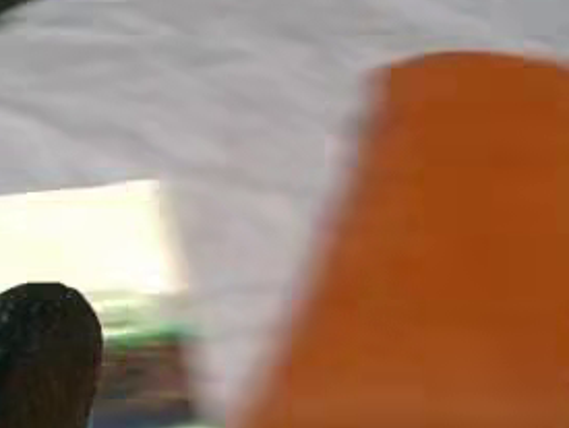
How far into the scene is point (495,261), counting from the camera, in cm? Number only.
42.3
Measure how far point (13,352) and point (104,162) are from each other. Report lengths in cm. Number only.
65.5
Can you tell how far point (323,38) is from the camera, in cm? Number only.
96.0
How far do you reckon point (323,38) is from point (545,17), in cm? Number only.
28.7
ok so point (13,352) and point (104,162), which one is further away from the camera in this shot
point (104,162)
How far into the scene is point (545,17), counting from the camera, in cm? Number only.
103.4
